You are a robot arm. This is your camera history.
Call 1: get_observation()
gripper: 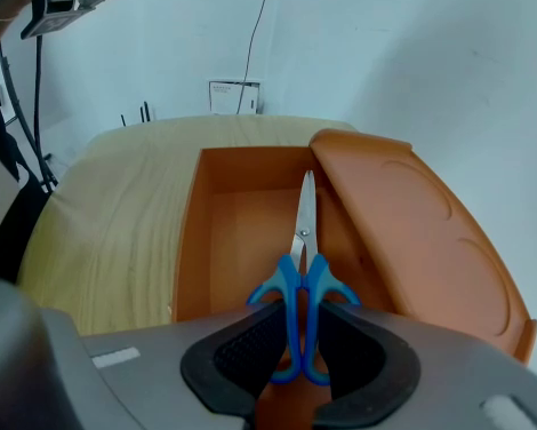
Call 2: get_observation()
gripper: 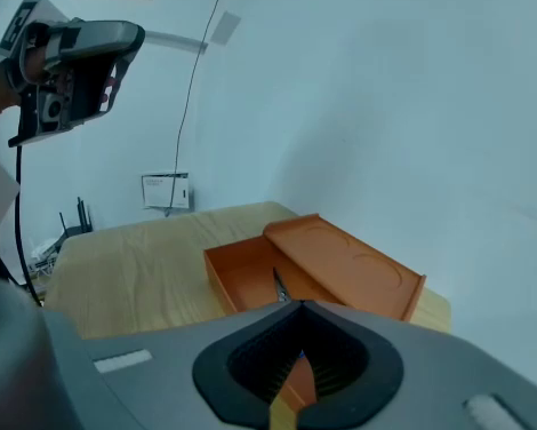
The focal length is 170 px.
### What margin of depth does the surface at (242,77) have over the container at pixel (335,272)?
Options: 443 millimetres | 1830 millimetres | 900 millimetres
443 millimetres

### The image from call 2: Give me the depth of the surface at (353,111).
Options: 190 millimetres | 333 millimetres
333 millimetres

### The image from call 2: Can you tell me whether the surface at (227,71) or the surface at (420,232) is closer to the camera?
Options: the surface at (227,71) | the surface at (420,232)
the surface at (420,232)

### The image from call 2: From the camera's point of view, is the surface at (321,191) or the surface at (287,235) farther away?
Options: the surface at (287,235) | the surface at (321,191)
the surface at (321,191)

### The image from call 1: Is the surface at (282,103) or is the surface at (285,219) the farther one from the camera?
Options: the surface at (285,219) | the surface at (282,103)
the surface at (282,103)

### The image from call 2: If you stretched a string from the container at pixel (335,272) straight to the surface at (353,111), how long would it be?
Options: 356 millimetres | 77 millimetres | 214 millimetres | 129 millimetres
356 millimetres

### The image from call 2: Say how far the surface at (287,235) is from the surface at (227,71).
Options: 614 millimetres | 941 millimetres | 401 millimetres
941 millimetres

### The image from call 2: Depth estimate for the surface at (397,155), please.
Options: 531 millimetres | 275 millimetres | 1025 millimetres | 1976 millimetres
275 millimetres

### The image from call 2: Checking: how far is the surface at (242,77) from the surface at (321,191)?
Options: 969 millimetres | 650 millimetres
650 millimetres

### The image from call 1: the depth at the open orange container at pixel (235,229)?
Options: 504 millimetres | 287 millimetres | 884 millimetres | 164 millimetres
164 millimetres

